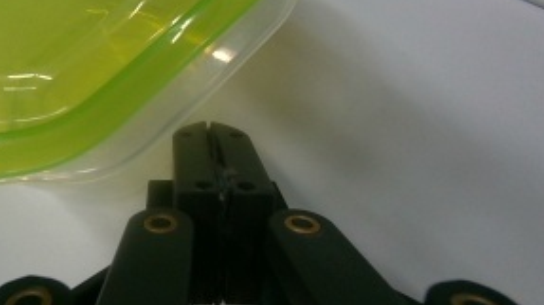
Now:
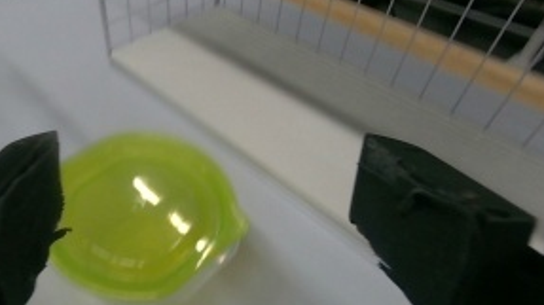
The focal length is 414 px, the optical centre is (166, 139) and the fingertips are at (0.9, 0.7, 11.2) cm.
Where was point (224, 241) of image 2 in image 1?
[237, 0]
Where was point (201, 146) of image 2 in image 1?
out of view
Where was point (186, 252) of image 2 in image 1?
[141, 36]
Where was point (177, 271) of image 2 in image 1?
[116, 83]
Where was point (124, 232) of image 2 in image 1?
[9, 16]
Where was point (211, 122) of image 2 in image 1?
out of view
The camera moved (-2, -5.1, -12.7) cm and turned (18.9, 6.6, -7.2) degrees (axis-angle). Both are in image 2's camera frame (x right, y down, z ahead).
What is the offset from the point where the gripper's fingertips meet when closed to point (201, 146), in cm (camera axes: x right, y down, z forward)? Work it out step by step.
Same point in image 1: out of view, so can't triangulate
Estimated depth ≈ 33.6 cm
Right of the camera = (x - centre x) * depth / focal length = (201 - 166) * 33.6 / 414 = 2.8 cm
Down from the camera = (y - centre y) * depth / focal length = (146 - 139) * 33.6 / 414 = 0.6 cm
From the fingertips = (right, down, depth) - fingertips = (2.8, 0.6, 33.6) - (0.9, 0.7, 11.2) = (1.9, -0.1, 22.4) cm
Would closing now pinch that exact spot? no
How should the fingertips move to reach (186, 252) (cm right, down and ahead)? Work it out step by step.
Same point in image 1: (141, 36)
Lens distortion: small
With the camera's turn undone = (141, 36) rotated by (-18.9, -6.6, 7.2) degrees = (98, 169)
Parallax in x = 98 - 186 = -88 px
Pixels from centre = 98 - 166 = -68 px
Depth = (focal length * move right - pixels from centre * move ahead) / parallax = (414 * (-2) - (-68) * (-12.7)) / (-88) = (-828 - 863.6) / (-88) = -1691.6 / (-88) = 19.2 cm
Right of the camera = (x - centre x) * depth / focal length = (186 - 166) * 19.2 / 414 = 0.9 cm
Down from the camera = (y - centre y) * depth / focal length = (252 - 139) * 19.2 / 414 = 5.2 cm
From the fingertips = (right, down, depth) - fingertips = (0.9, 5.2, 19.2) - (0.9, 0.7, 11.2) = (0.0, 4.5, 8.0) cm
Would closing now pinch that exact spot? no
